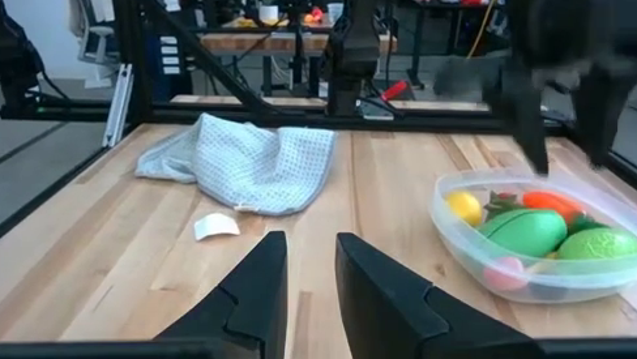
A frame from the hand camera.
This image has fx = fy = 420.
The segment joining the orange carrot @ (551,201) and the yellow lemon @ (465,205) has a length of 0.093 metres.
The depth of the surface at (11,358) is 0.032 metres.
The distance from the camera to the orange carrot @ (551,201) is 0.446 metres.
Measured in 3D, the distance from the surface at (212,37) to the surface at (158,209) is 1.420 metres.
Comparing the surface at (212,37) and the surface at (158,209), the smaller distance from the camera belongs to the surface at (158,209).
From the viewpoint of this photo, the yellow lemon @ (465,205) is 0.425 metres away.
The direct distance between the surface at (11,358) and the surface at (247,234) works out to 0.419 metres.
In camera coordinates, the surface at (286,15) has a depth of 1.915 metres.
